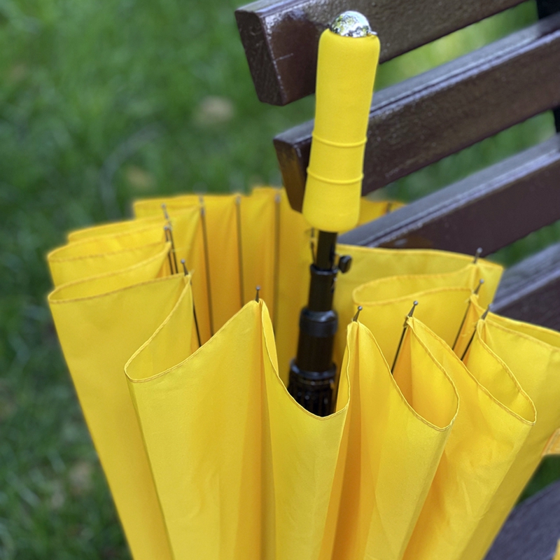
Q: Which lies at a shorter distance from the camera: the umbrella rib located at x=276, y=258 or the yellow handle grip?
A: That would be the yellow handle grip.
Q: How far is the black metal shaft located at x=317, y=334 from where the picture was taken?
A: Around 28.0 inches.
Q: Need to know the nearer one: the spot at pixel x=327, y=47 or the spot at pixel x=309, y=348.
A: The spot at pixel x=327, y=47 is nearer.
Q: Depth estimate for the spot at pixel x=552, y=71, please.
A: 30.8 inches.
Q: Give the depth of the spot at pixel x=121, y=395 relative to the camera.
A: Estimated at 26.9 inches.
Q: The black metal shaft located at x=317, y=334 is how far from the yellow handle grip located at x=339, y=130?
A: They're about 6.1 inches apart.
